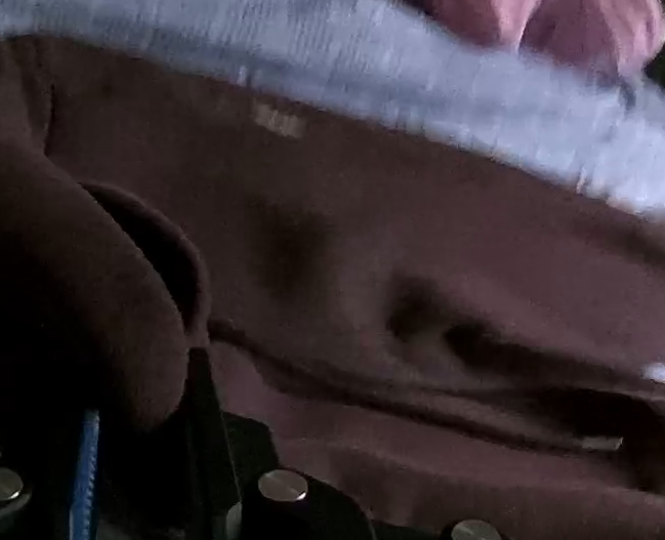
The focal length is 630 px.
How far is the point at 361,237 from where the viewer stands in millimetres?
396

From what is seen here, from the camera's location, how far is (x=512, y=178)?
0.531 meters

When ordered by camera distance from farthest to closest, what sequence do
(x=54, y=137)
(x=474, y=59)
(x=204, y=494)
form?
1. (x=474, y=59)
2. (x=54, y=137)
3. (x=204, y=494)

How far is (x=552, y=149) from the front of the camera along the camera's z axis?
646 millimetres

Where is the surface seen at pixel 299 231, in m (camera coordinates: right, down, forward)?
(-0.020, -0.023, 0.377)

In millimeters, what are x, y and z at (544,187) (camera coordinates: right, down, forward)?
(195, -68, 543)

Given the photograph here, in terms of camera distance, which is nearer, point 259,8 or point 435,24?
point 259,8

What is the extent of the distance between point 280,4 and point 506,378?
39.2 centimetres

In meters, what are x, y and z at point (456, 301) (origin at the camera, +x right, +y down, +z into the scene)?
(0.079, 0.021, 0.392)

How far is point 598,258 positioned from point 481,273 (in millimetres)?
168

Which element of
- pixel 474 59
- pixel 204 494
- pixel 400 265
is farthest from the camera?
pixel 474 59

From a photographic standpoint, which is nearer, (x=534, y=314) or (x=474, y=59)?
(x=534, y=314)

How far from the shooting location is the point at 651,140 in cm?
78.3

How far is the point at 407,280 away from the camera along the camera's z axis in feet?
1.277

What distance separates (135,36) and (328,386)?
33.7cm

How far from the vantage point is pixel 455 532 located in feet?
0.257

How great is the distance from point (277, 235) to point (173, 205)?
6.3 cm

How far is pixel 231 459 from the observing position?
8.6 cm

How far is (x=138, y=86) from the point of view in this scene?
38.4 centimetres

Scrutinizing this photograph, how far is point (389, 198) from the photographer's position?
1.434ft

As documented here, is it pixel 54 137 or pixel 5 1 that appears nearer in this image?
pixel 54 137

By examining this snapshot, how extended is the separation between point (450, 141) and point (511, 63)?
27.3cm

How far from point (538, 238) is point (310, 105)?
21.4 cm
